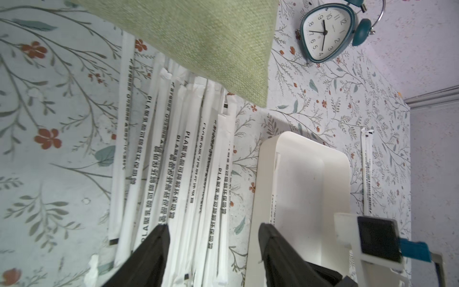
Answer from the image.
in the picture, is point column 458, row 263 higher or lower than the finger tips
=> Lower
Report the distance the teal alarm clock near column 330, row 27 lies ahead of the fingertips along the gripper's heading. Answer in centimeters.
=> Around 26.6 centimeters
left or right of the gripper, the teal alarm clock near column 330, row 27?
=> Right
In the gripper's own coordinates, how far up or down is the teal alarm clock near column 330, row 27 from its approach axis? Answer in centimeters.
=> 12.9 centimeters up
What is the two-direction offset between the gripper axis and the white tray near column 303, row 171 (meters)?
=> 0.147 meters right, then 0.079 meters down
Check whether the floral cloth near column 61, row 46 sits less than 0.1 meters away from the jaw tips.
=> Nope
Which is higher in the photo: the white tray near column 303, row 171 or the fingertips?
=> The white tray near column 303, row 171
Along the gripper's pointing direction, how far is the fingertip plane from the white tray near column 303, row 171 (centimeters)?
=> Around 16.2 centimeters
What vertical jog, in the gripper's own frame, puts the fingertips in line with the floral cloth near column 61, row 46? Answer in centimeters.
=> 9.6 centimeters up
